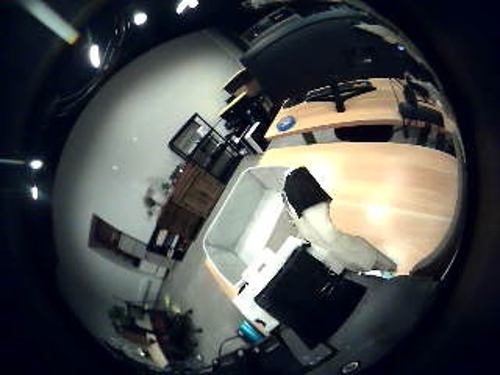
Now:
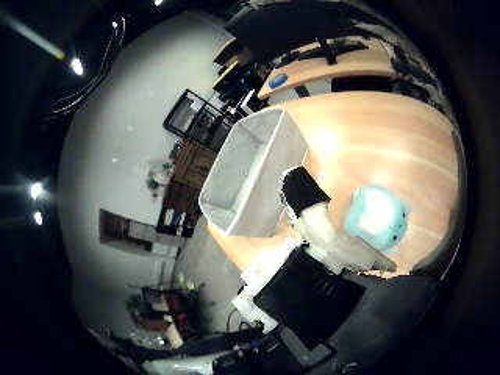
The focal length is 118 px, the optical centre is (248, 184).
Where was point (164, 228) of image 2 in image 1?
[155, 248]
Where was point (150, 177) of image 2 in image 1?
[148, 194]
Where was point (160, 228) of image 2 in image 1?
[151, 247]
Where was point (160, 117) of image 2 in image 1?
[166, 136]
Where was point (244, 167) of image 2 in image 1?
[249, 211]
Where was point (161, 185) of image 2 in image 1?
[158, 204]
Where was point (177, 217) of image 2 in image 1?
[169, 239]
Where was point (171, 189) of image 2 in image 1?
[167, 210]
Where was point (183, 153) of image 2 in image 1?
[184, 176]
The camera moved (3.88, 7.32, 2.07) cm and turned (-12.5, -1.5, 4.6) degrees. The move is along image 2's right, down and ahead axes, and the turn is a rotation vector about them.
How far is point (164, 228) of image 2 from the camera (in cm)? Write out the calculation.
Match in image 1: (155, 248)
Lens distortion: too large to triangulate
Depth ≈ 218.2 cm
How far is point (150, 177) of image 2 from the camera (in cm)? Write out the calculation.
Match in image 1: (148, 194)
Lens distortion: too large to triangulate
Depth ≈ 186.0 cm
